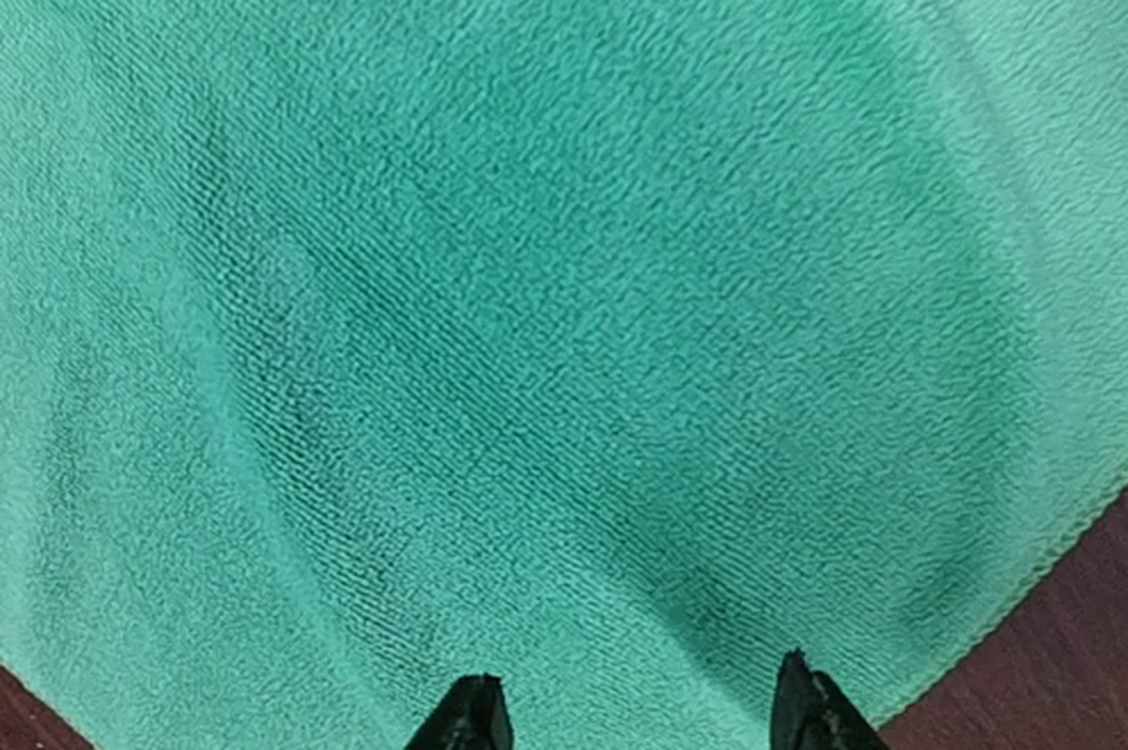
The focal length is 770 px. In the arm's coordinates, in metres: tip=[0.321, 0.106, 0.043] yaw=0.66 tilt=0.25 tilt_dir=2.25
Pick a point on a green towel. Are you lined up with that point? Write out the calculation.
Green towel: pixel (601, 235)
Where the gripper would land: (642, 588)
Gap right in the picture ≈ -0.005 m
Gap up in the picture ≈ 0.061 m
Picture right, in the arm's axes = (cos(yaw), sin(yaw)) = (cos(0.66), sin(0.66)) = (0.790, 0.613)
Picture up, in the arm's axes = (-sin(yaw), cos(yaw)) = (-0.613, 0.790)
Move = gap right · picture right + gap up · picture up = -0.005 · (0.790, 0.613) + 0.061 · (-0.613, 0.790) = (-0.041, 0.045) m
Goal = tip + move = (0.321, 0.106) + (-0.041, 0.045) = (0.280, 0.151) m
Distance to move = √((-0.041)² + 0.045²) = 0.061 m
Lined up (within 0.02 m)? 0.061 ≥ 0.02, so no
